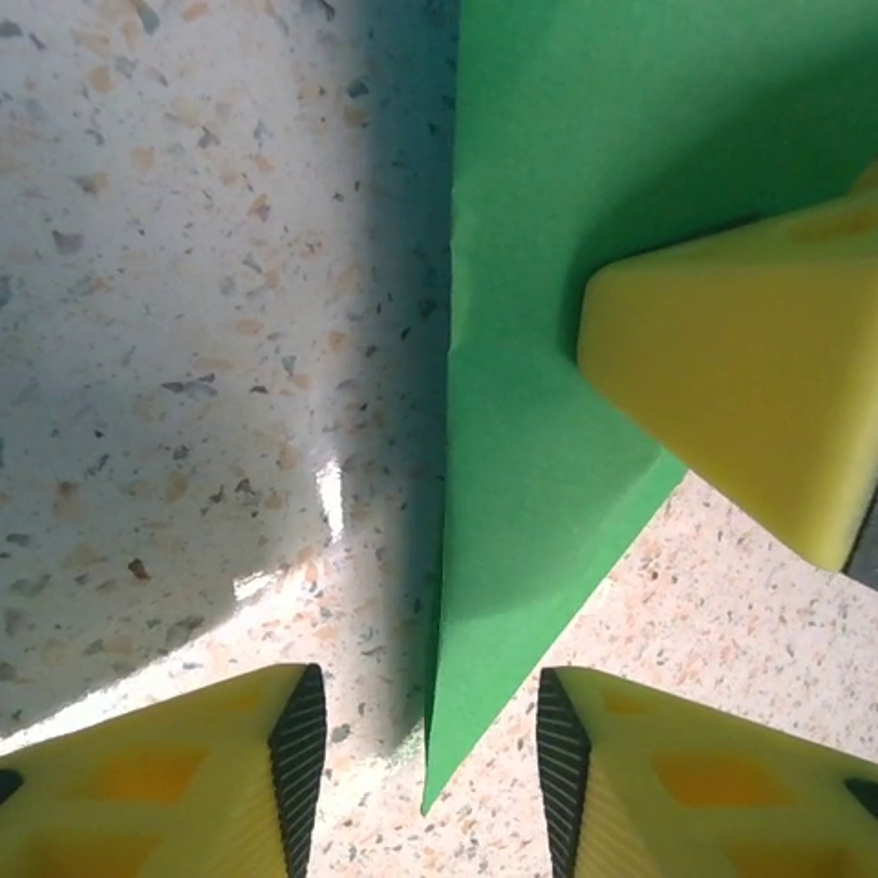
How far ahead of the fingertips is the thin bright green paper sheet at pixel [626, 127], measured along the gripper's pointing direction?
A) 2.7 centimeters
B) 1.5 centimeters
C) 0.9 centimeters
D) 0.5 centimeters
A) 2.7 centimeters
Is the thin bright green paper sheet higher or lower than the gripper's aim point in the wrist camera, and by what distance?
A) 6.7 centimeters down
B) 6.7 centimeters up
B) 6.7 centimeters up
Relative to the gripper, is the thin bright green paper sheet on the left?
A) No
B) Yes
A) No
